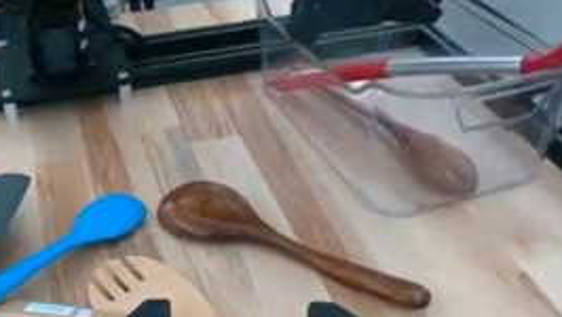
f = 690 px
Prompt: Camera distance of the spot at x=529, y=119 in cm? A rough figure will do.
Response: about 52cm

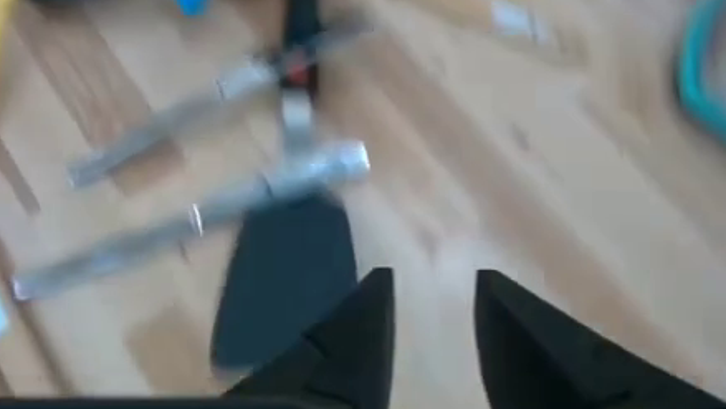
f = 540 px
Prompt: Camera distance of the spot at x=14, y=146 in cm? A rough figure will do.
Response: about 36cm

